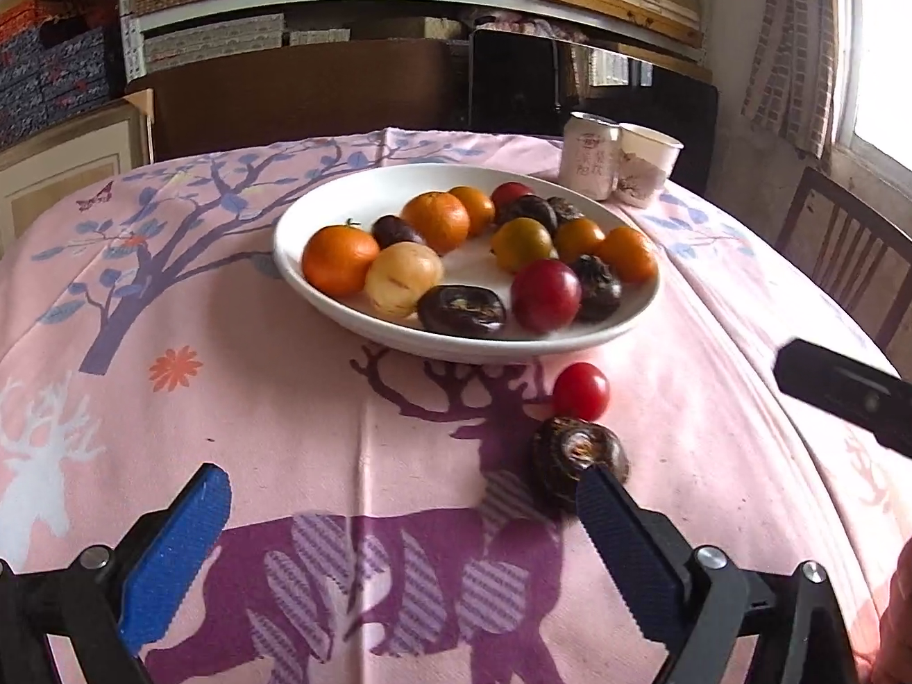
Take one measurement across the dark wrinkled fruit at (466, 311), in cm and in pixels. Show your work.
Actual span ≈ 4.4 cm
Opposite edges: (417, 307), (506, 315)
Apparent span = √((506 - 417)² + (315 - 307)²) = 89 px
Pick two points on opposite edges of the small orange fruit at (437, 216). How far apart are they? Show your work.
Actual span ≈ 4.2 cm
Opposite edges: (417, 195), (463, 242)
Apparent span = √((463 - 417)² + (242 - 195)²) = 66 px
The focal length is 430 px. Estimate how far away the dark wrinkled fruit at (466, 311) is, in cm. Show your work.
Distance = focal length · actual span / apparent span = 430 · 4.4 / 89 = 21.3 cm
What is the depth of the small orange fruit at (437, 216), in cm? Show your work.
Distance = focal length · actual span / apparent span = 430 · 4.2 / 66 = 27.4 cm
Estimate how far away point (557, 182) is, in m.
0.433
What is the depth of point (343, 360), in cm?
21.8
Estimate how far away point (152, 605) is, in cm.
6.2
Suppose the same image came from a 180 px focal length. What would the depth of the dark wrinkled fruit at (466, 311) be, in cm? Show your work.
Distance = focal length · actual span / apparent span = 180 · 4.4 / 89 = 8.9 cm
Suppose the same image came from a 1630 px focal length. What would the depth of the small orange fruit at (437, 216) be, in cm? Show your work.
Distance = focal length · actual span / apparent span = 1630 · 4.2 / 66 = 103.7 cm
